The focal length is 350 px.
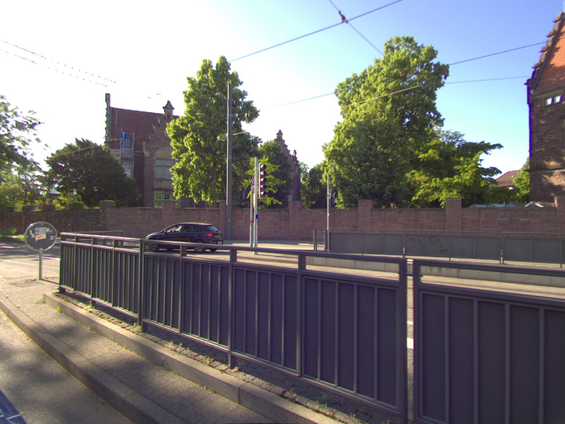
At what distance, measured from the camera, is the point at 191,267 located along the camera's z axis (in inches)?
460

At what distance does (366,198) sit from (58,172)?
97.4 ft

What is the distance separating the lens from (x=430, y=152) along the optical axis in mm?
28013

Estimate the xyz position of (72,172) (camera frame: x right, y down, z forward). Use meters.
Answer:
(-20.59, -3.71, 33.48)

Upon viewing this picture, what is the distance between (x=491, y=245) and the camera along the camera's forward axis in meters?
11.4

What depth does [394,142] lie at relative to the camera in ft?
79.9

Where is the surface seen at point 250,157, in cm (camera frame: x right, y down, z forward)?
(-276, -453, 3005)

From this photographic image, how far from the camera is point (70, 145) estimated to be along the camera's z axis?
1429 inches

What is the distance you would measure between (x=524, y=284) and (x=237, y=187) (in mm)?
26482

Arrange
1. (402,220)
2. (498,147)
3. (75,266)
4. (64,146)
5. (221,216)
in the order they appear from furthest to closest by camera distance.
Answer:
(64,146) → (498,147) → (221,216) → (402,220) → (75,266)

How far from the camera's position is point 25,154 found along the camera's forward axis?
3247 centimetres

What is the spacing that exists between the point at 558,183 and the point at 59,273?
1405 inches

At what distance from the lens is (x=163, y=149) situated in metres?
48.3

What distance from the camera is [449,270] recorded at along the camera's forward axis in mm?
9994

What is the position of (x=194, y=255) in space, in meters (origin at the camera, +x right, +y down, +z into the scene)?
(-3.96, 1.93, 15.71)

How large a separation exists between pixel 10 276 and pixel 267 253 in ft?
33.6

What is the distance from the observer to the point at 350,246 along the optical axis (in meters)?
13.3

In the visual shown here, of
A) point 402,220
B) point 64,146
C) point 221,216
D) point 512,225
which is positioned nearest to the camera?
point 512,225

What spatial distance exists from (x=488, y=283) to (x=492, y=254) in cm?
270

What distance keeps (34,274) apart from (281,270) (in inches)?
284

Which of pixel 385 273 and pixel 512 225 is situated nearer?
pixel 385 273

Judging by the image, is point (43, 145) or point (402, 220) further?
point (43, 145)

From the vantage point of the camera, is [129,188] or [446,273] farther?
[129,188]
